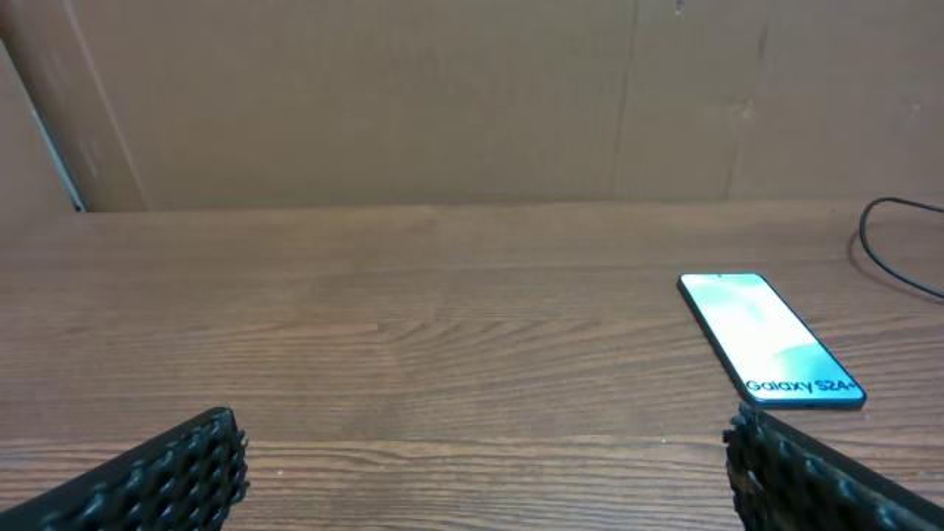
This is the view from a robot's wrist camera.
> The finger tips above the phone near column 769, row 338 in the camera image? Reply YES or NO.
NO
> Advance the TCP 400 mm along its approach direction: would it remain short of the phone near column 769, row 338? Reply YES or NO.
NO
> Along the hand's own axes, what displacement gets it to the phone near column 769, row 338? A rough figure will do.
22 cm to the right, 14 cm down and 23 cm forward
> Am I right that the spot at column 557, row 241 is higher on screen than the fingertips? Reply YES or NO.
YES
